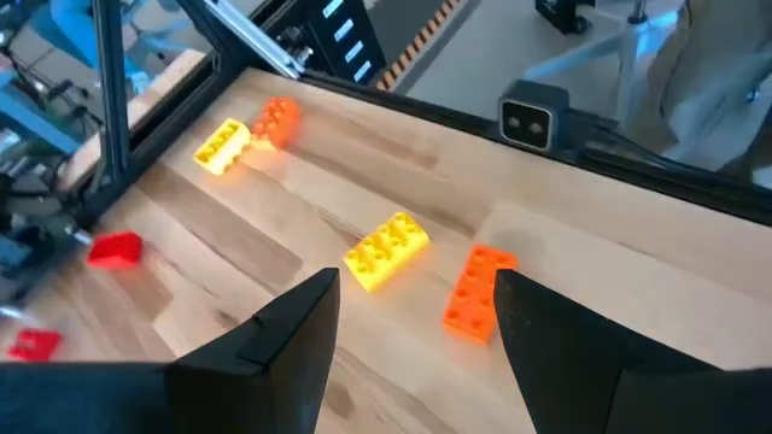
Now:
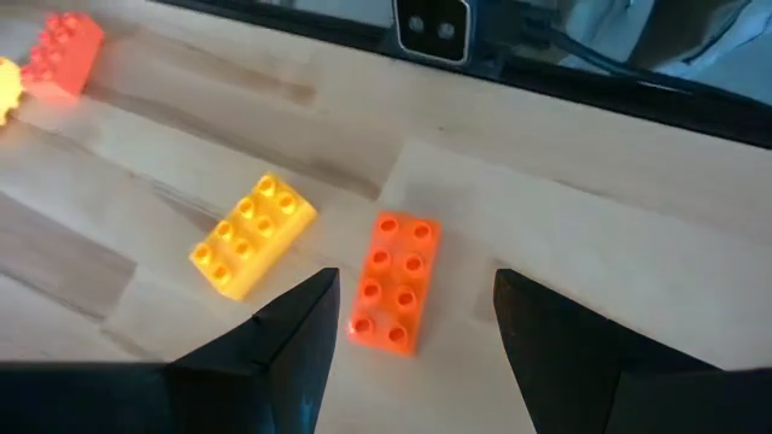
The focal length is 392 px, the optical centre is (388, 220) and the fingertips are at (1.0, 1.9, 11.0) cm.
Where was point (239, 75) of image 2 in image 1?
[385, 145]
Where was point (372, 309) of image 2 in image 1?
[461, 305]
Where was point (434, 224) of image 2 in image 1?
[512, 257]
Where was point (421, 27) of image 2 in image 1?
[517, 124]
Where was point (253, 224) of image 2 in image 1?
[388, 242]
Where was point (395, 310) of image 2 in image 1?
[477, 308]
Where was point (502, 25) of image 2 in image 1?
[577, 128]
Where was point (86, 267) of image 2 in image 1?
[270, 258]
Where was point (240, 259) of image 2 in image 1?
[377, 263]
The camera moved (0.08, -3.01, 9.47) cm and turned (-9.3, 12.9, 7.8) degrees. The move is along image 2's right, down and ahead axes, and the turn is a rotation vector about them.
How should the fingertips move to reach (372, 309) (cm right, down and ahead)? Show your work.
Same point in image 1: (461, 305)
Lens distortion: small
Corrected for the turn = (461, 305) rotated by (9.3, -12.9, -7.8) degrees = (378, 235)
Parallax in y = 235 - 309 = -74 px
Pixels from centre = 235 - 220 = 15 px
Depth = (focal length · move down - pixels from centre · move ahead) / parallax = (392 · (-3.01) - 15 · 9.47) / (-74) = (-1179.92 - 142.05) / (-74) = -1321.97 / (-74) = 17.9 cm
Right of the camera = (x - centre x) · depth / focal length = (372 - 388) · 17.9 / 392 = -0.7 cm
Down from the camera = (y - centre y) · depth / focal length = (309 - 220) · 17.9 / 392 = 4.1 cm
From the fingertips = (right, down, depth) - fingertips = (-0.7, 4.1, 17.9) - (1.0, 1.9, 11.0) = (-1.7, 2.2, 6.9) cm
Between the fingers? no
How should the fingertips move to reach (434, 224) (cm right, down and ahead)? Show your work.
Same point in image 1: (512, 257)
Lens distortion: small
Corrected for the turn = (512, 257) rotated by (9.3, -12.9, -7.8) degrees = (419, 182)
Parallax in y = 182 - 224 = -42 px
Pixels from centre = 182 - 220 = -38 px
Depth = (focal length · move down - pixels from centre · move ahead) / parallax = (392 · (-3.01) - (-38) · 9.47) / (-42) = (-1179.92 - (-359.86)) / (-42) = -820.06 / (-42) = 19.5 cm
Right of the camera = (x - centre x) · depth / focal length = (434 - 388) · 19.5 / 392 = 2.3 cm
Down from the camera = (y - centre y) · depth / focal length = (224 - 220) · 19.5 / 392 = 0.2 cm
From the fingertips = (right, down, depth) - fingertips = (2.3, 0.2, 19.5) - (1.0, 1.9, 11.0) = (1.3, -1.7, 8.5) cm
Between the fingers? no
